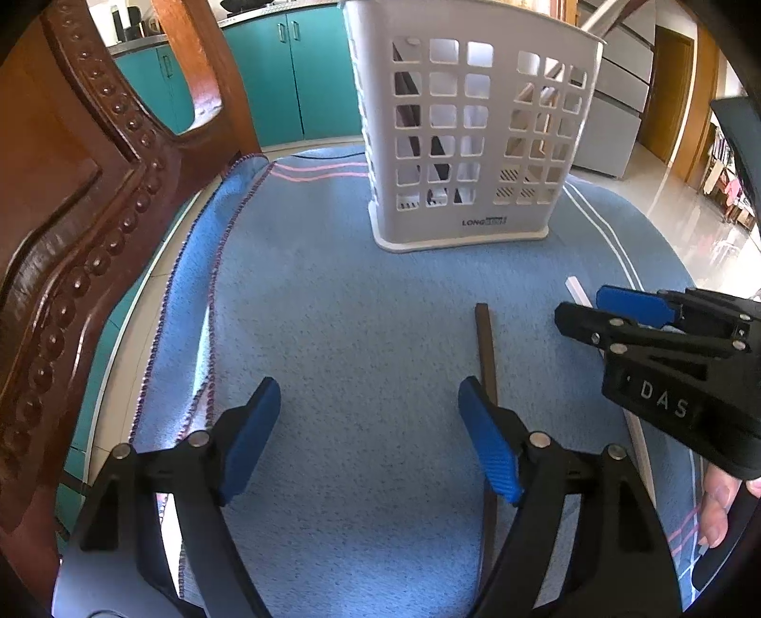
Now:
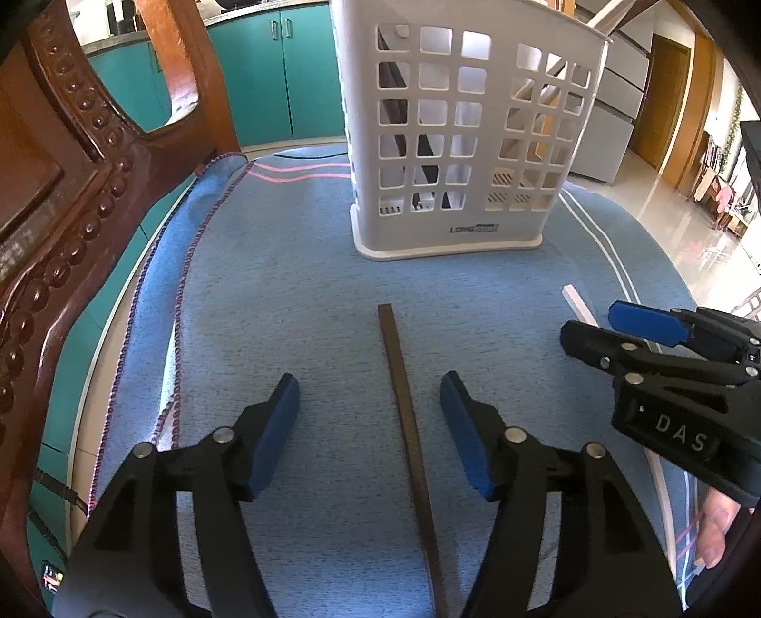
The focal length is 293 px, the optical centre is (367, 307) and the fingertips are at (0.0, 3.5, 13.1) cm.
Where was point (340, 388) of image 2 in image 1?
[366, 366]
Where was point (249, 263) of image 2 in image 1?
[278, 256]
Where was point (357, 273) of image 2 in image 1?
[379, 264]
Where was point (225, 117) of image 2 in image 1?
[247, 121]
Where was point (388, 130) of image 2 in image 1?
[403, 133]
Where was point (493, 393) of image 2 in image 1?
[505, 371]
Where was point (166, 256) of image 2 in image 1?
[196, 250]
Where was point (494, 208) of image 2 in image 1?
[502, 202]
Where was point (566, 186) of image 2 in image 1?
[571, 180]
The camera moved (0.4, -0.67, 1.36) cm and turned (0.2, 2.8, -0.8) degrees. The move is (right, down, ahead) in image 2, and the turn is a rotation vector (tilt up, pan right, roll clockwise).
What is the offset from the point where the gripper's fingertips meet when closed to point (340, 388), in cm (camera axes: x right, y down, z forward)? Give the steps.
In image 1: (366, 366)
Lens distortion: too large to triangulate
Depth by eye ≈ 12.2 cm
Right of the camera = (x - centre x) · depth / focal length = (340 - 367) · 12.2 / 293 = -1.1 cm
Down from the camera = (y - centre y) · depth / focal length = (388 - 307) · 12.2 / 293 = 3.4 cm
Offset = (right, down, depth) - fingertips = (-1.1, 3.4, 12.2) - (0.0, 3.5, 13.1) = (-1.1, -0.1, -0.9) cm
If I closed now, would that point be between the fingertips? yes
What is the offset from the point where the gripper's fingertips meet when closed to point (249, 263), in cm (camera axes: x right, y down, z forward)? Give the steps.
In image 1: (278, 256)
Lens distortion: too large to triangulate
Depth by eye ≈ 16.0 cm
Right of the camera ≈ -6.9 cm
Down from the camera ≈ -2.6 cm
Offset = (right, down, depth) - fingertips = (-6.9, -2.6, 16.0) - (0.0, 3.5, 13.1) = (-6.9, -6.1, 2.9) cm
If I closed now, would that point be between the fingertips? no
